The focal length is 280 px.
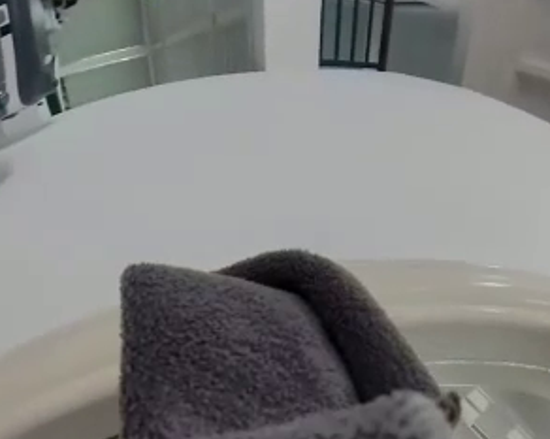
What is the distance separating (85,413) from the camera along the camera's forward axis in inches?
3.42

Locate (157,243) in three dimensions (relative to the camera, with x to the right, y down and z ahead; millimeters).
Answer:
(-75, 13, 182)

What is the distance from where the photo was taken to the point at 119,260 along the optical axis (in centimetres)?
17.1

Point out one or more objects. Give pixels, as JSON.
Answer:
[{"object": "cloth", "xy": [275, 428]}]

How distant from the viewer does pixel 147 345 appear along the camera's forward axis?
0.08 m

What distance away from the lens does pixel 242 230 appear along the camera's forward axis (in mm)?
183

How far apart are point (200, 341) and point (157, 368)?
1.5cm

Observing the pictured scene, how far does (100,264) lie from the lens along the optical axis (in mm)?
170

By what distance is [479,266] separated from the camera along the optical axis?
0.13 metres

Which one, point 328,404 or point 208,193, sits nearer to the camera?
point 328,404

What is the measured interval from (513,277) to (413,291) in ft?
0.22

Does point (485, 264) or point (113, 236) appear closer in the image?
point (485, 264)

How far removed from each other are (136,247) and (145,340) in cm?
11.3

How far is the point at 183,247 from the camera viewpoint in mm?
175

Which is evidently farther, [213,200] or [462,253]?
[213,200]

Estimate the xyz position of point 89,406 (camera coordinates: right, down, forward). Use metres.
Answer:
(-0.075, 0.066, 0.087)

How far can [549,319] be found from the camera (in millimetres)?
100

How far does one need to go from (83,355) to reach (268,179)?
18.1 centimetres
